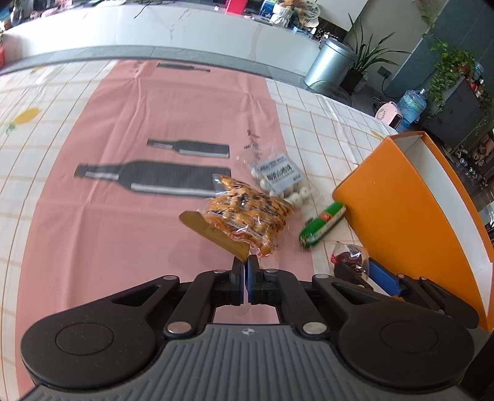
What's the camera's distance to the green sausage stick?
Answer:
23.0 centimeters
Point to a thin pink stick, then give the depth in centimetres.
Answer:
thin pink stick not visible
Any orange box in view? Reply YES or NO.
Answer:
YES
